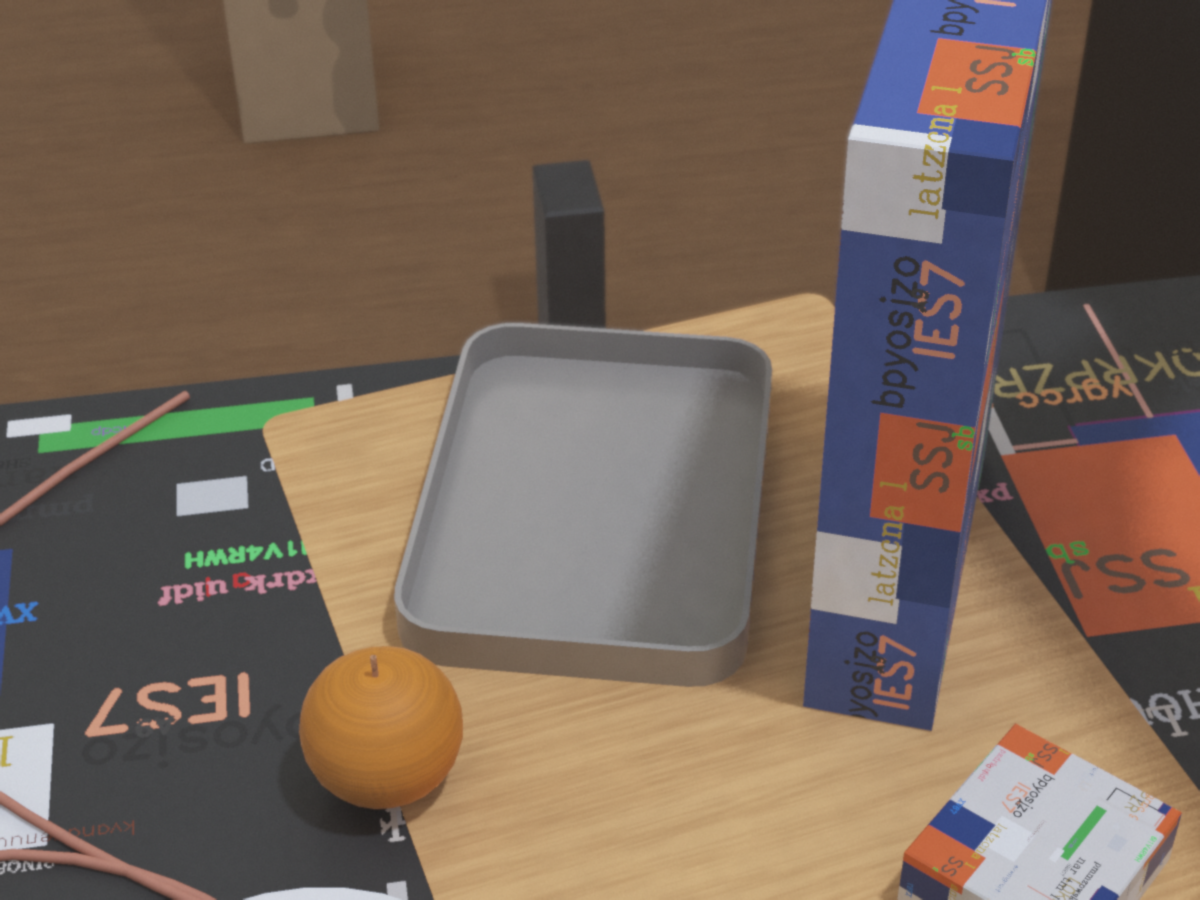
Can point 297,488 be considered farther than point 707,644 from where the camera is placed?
Yes

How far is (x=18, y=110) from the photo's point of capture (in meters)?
3.007

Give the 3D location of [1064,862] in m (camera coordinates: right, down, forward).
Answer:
(0.171, 0.152, 0.750)

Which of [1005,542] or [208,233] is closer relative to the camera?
[1005,542]

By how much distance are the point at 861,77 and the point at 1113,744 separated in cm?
232.8

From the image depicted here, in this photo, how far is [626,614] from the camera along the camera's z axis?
88.7cm

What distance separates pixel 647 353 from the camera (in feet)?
3.331

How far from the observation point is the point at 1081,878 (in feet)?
2.443

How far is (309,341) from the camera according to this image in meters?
2.576

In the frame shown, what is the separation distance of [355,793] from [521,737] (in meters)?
0.084

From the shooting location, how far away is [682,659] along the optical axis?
2.783 ft

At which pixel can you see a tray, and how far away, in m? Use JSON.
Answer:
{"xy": [591, 507], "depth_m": 0.940}

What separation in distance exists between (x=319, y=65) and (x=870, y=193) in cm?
228.3

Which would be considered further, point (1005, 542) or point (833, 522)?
point (1005, 542)

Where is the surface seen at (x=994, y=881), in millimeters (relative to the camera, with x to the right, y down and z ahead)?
(144, 158, 744)

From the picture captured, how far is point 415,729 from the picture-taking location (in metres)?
0.777

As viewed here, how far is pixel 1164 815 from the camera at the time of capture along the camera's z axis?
2.514 feet

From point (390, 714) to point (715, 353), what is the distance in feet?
1.016
